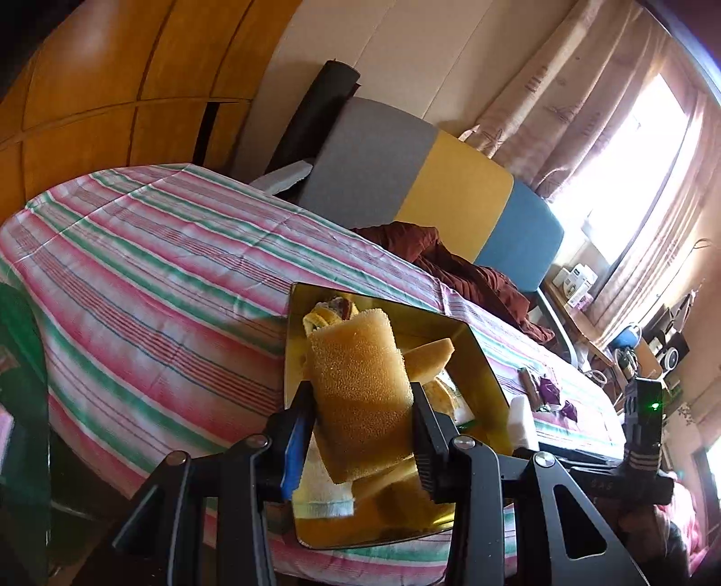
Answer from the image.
1. Where in the image do you see the coarse yellow sponge, and how far from the camera (in centimetres)?
[360, 397], 10.0 cm
2. What is the distance between the camera and point [582, 281]? (in centimetres)
113.5 cm
3. Does this frame include the tray? Yes or no?
yes
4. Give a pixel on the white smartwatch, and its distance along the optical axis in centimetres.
not in frame
5. How far is point [183, 130] away from point [483, 108]? (in centimetres)
126.5 cm
